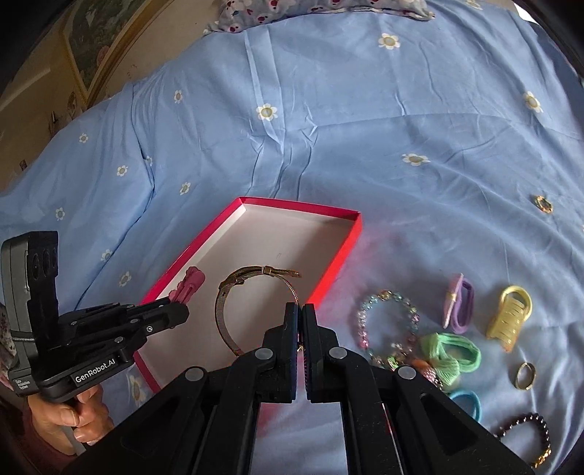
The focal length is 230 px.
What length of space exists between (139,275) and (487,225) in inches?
23.23

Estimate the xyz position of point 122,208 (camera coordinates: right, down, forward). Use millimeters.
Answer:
(-597, -146, 590)

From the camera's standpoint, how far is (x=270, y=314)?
220 millimetres

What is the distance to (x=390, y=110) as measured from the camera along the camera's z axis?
0.344m

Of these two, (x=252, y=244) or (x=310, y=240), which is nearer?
(x=310, y=240)

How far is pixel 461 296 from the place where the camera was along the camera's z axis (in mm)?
151

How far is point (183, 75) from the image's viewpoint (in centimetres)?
43.4

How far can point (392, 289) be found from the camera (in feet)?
0.631

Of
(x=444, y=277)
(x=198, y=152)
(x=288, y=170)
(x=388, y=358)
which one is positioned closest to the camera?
(x=388, y=358)

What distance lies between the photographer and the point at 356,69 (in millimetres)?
340

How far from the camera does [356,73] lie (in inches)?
13.57

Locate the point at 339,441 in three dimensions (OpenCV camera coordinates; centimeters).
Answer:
(3.0, 13.4, 11.3)

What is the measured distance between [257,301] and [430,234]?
7.91 inches

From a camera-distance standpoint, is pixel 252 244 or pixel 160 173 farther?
pixel 160 173

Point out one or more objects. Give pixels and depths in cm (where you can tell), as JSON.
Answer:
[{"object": "metal-band watch", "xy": [234, 292]}, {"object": "bedsheet", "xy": [329, 128], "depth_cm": 40.4}]

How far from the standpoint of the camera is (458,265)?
17.5cm

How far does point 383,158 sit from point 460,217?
181mm

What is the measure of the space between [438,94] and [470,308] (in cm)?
39.2
